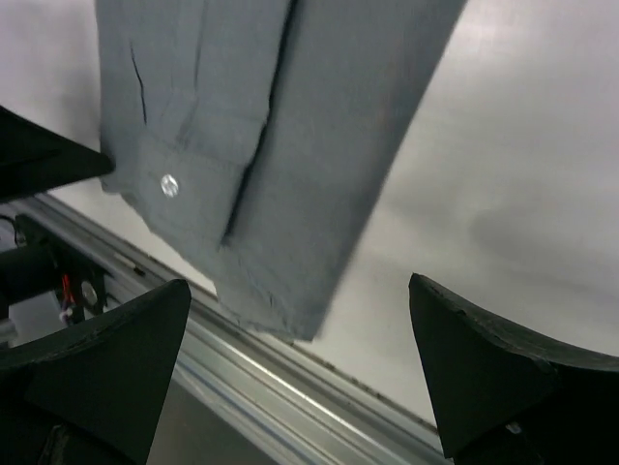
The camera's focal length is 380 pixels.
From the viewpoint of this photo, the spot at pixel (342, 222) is 20.4 cm away.
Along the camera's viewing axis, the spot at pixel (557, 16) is 12.4 cm out.
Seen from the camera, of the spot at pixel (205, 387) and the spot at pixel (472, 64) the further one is the spot at pixel (205, 387).
